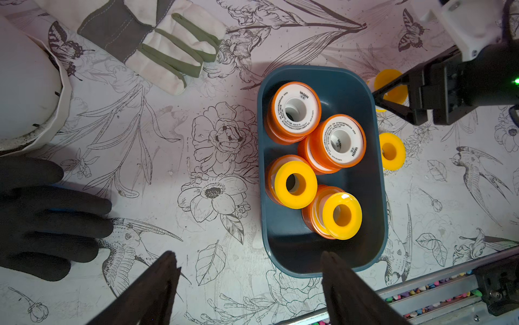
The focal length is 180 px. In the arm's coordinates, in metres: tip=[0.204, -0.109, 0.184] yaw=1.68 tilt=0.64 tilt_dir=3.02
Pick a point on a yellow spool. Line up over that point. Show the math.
Yellow spool: at (392, 145)
Spot straight below the gripper: (231, 215)
Error right in the picture ≈ 0.259 m
Error up in the picture ≈ 0.103 m
Picture right, in the arm's axes = (cos(yaw), sin(yaw)) = (cos(1.68), sin(1.68)) = (-0.109, 0.994)
Picture up, in the arm's axes = (-sin(yaw), cos(yaw)) = (-0.994, -0.109)
Move = error right × picture right + error up × picture up = 0.259 × (-0.109, 0.994) + 0.103 × (-0.994, -0.109) = (-0.131, 0.246) m
New position = tip + move = (0.204, -0.109) + (-0.131, 0.246) = (0.073, 0.137) m
Distance to move = √((-0.131)² + 0.246²) = 0.279 m
Lined up before the move (within 0.02 m)? 0.279 ≥ 0.02, so no
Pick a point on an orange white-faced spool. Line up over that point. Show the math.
Orange white-faced spool: at (294, 110)
Spot straight below the gripper: (231, 215)
Error right in the picture ≈ 0.092 m
Error up in the picture ≈ 0.148 m
Picture right, in the arm's axes = (cos(yaw), sin(yaw)) = (cos(1.68), sin(1.68)) = (-0.109, 0.994)
Picture up, in the arm's axes = (-sin(yaw), cos(yaw)) = (-0.994, -0.109)
Move = error right × picture right + error up × picture up = 0.092 × (-0.109, 0.994) + 0.148 × (-0.994, -0.109) = (-0.157, 0.075) m
New position = tip + move = (0.204, -0.109) + (-0.157, 0.075) = (0.047, -0.034) m
Distance to move = √((-0.157)² + 0.075²) = 0.174 m
Lined up before the move (within 0.02 m)? 0.174 ≥ 0.02, so no
